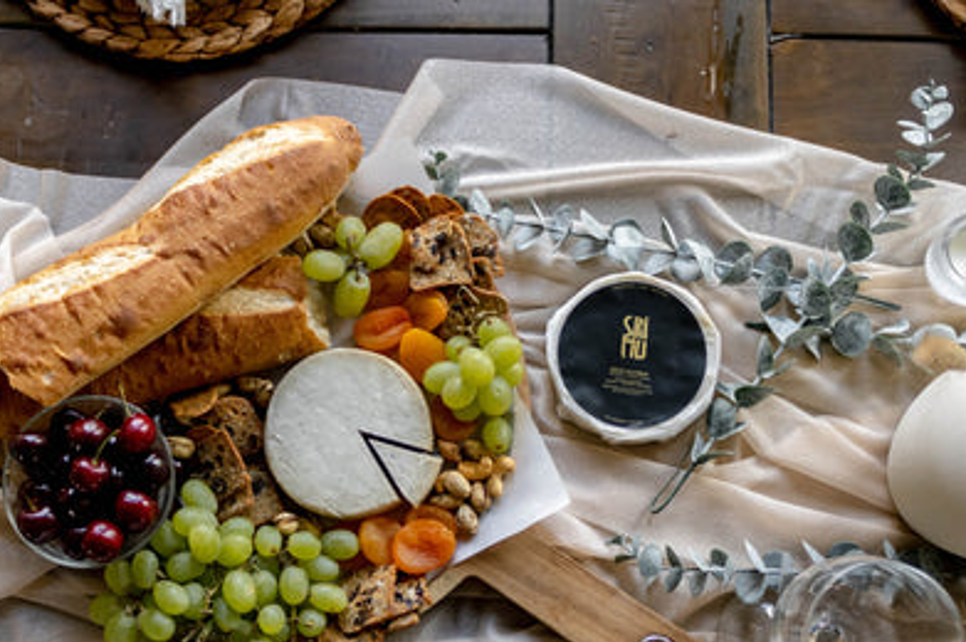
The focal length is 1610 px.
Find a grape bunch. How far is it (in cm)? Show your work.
Pixel: (228, 601)
Endpoints: (92, 606), (344, 596)
Size in the image = √((344 - 92)² + (606 - 596)²) = 252 px
Actual size ≈ 14.9 cm
Depth = focal length × actual size / size in the image = 1610 × 14.9 / 252 = 95.2 cm
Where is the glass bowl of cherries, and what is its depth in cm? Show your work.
Pixel: (87, 480)
Endpoints: (25, 544), (151, 418)
Size in the image = √((151 - 25)² + (544 - 418)²) = 178 px
Actual size ≈ 10.1 cm
Depth = focal length × actual size / size in the image = 1610 × 10.1 / 178 = 91.4 cm
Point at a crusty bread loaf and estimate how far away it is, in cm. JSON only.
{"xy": [134, 280], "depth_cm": 91.9}
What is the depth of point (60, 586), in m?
0.986
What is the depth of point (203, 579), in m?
0.957
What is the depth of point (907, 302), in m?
1.029
